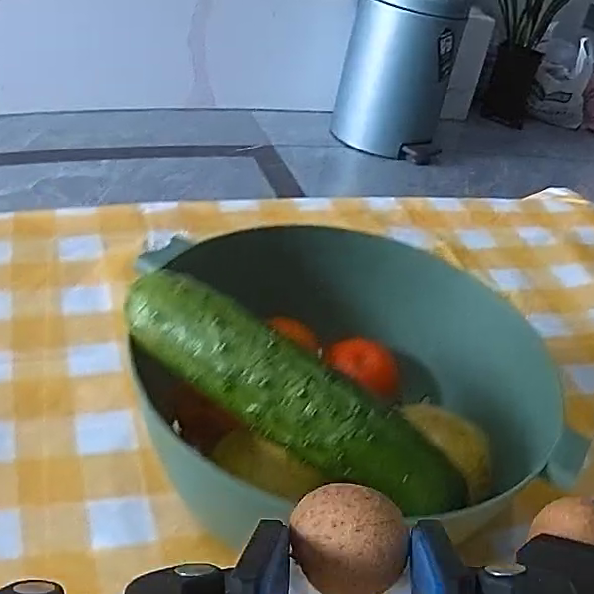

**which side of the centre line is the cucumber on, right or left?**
left

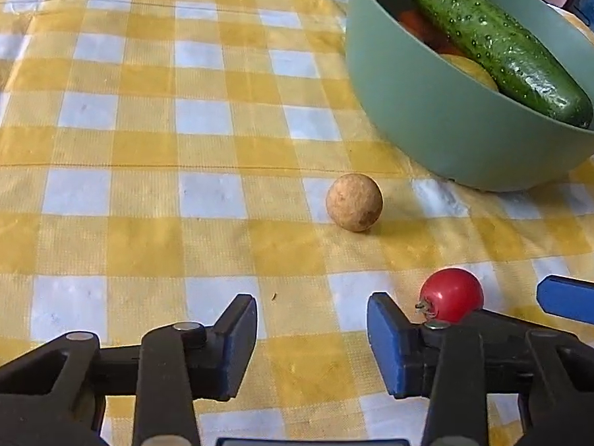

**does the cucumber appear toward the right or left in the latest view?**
right

